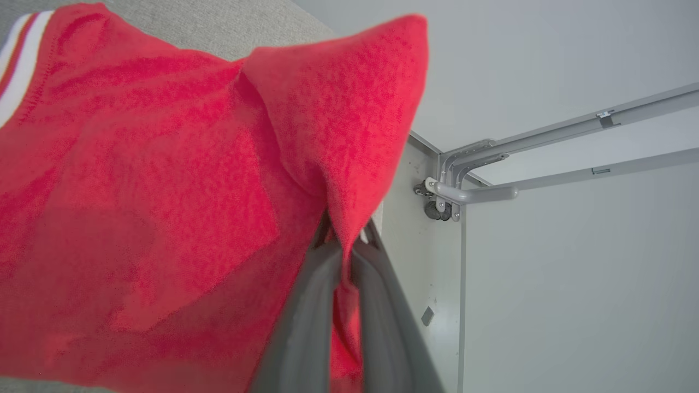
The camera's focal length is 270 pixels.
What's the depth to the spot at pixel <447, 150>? About 83.9 cm.
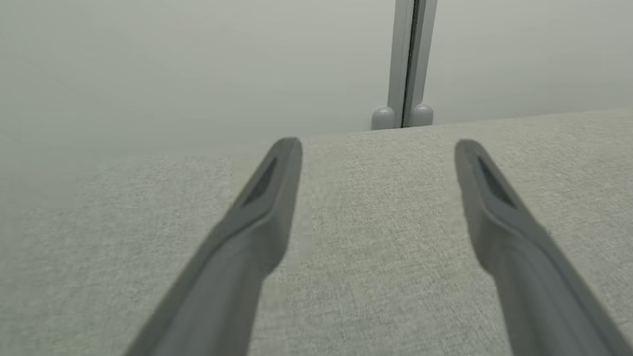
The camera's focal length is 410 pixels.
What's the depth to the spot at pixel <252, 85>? About 60.7 cm.
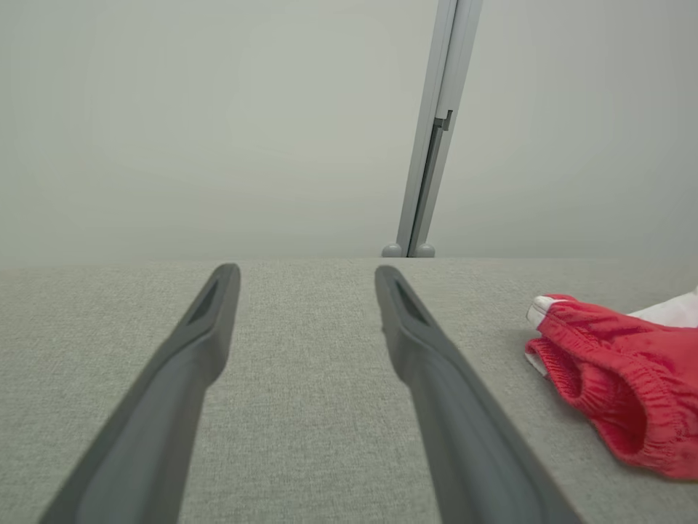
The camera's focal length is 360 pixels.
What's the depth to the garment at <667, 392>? About 19.7 cm.
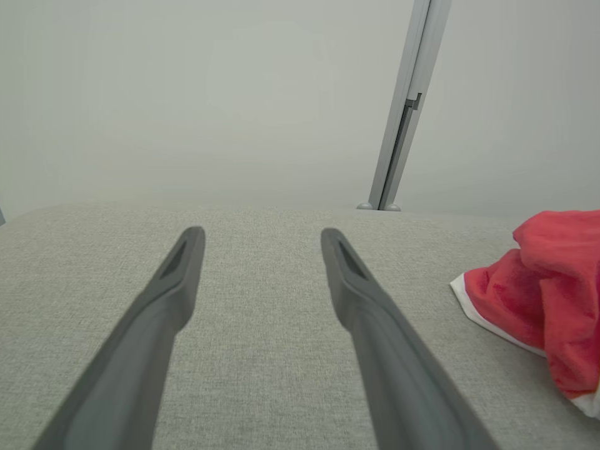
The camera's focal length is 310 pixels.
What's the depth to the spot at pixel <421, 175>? About 74.6 cm.
